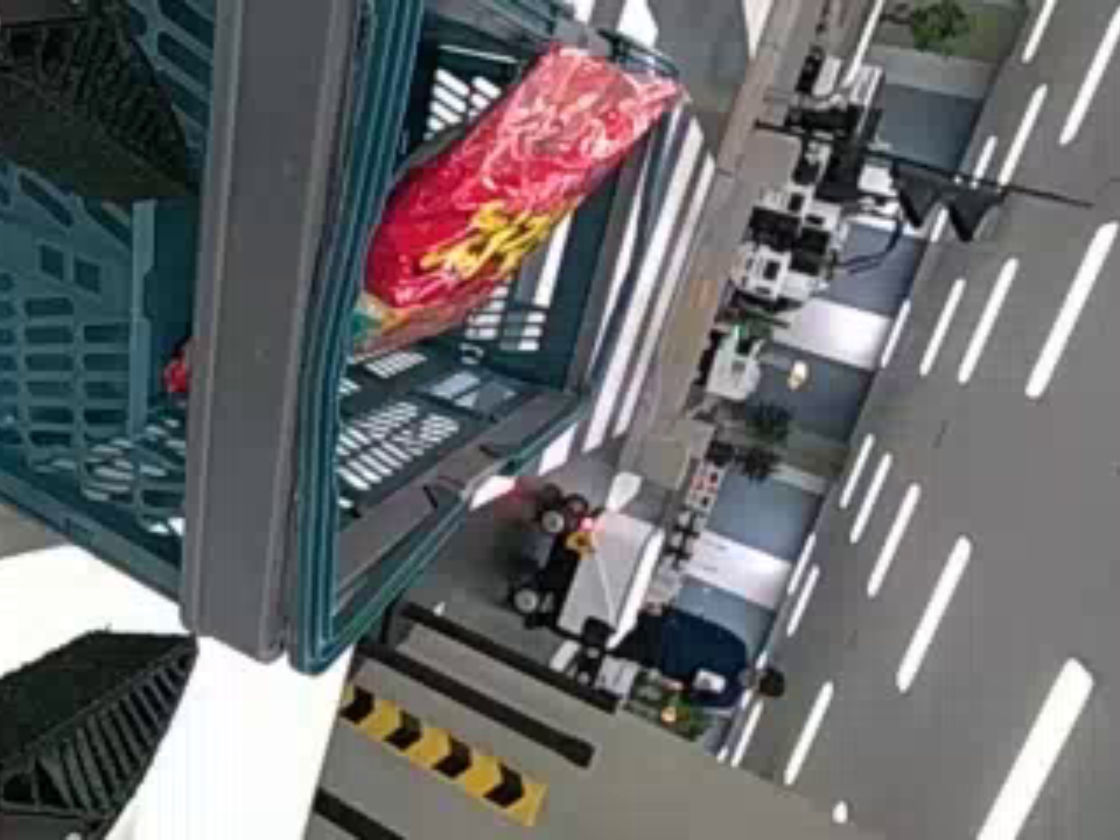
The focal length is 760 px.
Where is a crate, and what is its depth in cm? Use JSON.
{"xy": [61, 271], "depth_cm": 22.6}
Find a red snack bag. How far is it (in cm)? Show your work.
Position in the image: (481, 201)
Edges: (358, 331), (611, 64)
Span in the image = √((611 - 358)² + (331 - 64)²) = 368 px
Real span ≈ 14.9 cm
Depth = focal length · real span / span in the image = 760 · 14.9 / 368 = 30.8 cm
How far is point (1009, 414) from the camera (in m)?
5.753
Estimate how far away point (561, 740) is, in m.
2.316
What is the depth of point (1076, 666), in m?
3.456
